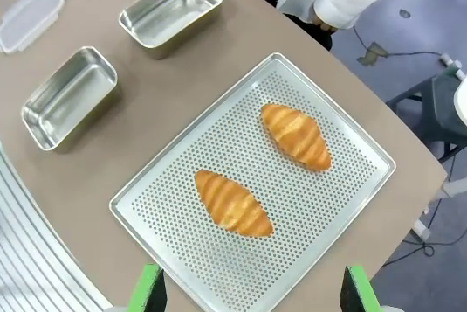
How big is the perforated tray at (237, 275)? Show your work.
True span ≈ 41.0 cm
Edge pixels: (170, 276), (339, 106)
Apparent span = sqrt((339 - 170)^2 + (276 - 106)^2) = 240 px
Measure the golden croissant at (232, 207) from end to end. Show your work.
True span ≈ 13.6 cm
Edge pixels: (200, 170), (257, 236)
Apparent span = sqrt((257 - 200)^2 + (236 - 170)^2) = 87 px
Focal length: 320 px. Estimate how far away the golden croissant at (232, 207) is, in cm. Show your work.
Depth = focal length * true span / apparent span = 320 * 13.6 / 87 = 50.0 cm
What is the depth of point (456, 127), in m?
1.087
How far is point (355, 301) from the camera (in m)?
0.113
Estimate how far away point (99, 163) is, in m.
0.506
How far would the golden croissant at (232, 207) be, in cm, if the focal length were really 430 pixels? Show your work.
Depth = focal length * true span / apparent span = 430 * 13.6 / 87 = 67.2 cm
